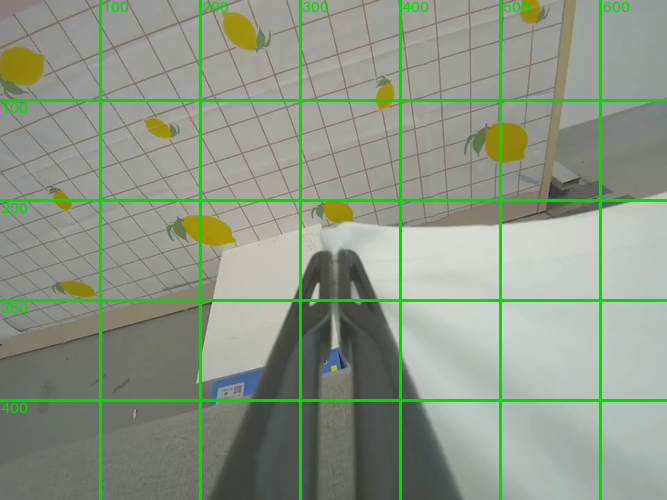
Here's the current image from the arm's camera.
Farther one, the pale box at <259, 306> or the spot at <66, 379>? spot at <66, 379>
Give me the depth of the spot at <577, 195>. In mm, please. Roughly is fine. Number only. 732
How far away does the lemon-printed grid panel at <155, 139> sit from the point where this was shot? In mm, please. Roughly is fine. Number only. 517
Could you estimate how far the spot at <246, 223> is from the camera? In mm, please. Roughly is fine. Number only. 646
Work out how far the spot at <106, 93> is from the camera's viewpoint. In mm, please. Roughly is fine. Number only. 463
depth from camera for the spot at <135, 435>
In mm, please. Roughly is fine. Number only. 239
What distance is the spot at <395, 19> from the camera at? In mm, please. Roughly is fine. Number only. 455
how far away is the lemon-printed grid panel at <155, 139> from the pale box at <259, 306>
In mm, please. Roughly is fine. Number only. 310
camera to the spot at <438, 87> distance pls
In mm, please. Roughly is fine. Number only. 523
